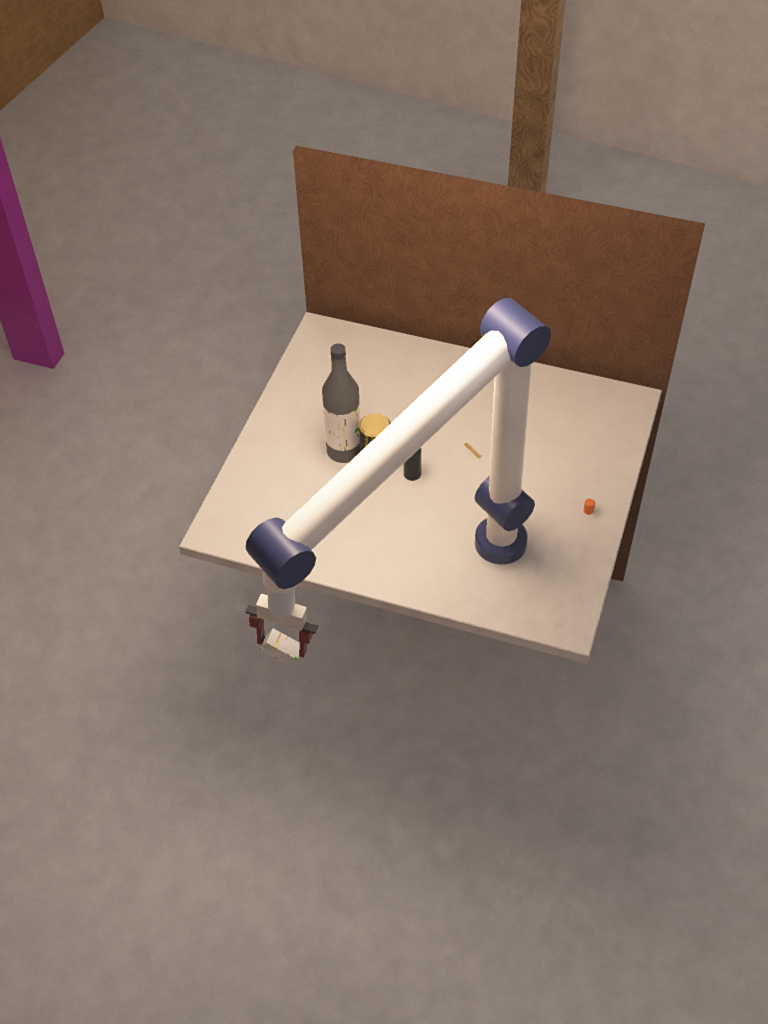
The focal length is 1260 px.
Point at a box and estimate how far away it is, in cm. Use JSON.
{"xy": [281, 647], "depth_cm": 223.6}
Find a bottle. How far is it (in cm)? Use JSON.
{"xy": [341, 409], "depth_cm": 256.2}
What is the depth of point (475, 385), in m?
2.05
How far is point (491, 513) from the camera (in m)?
2.42
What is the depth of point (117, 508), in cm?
361.6
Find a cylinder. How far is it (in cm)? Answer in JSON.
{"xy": [413, 466], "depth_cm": 262.2}
